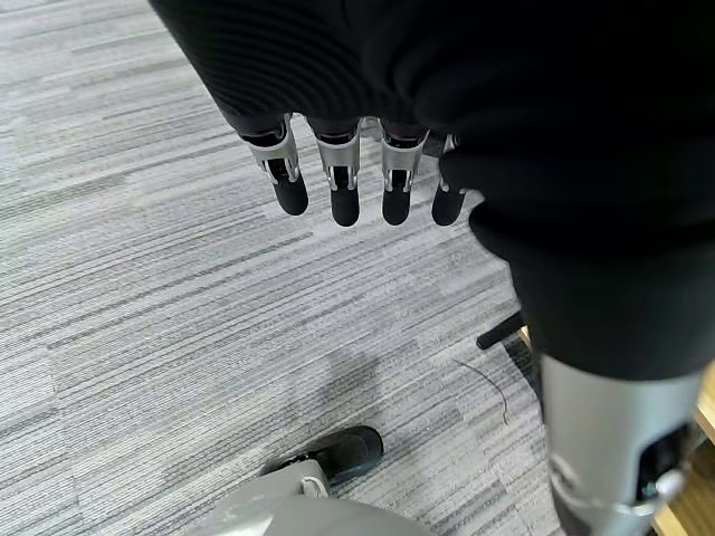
- depth reading for the spot at x=67, y=31 (centimeters): 88.6
- camera-to-spot at x=41, y=258 distance (centimeters): 63.4
- more remote of the spot at x=124, y=235 and the spot at x=80, y=390: spot at x=124, y=235
- front-most of the spot at x=38, y=310, the spot at x=647, y=412: spot at x=647, y=412
- depth of the spot at x=534, y=461 (centimeters): 59.5
- Euclidean distance the spot at x=80, y=390 to the spot at x=38, y=310 (centimeters): 16.8
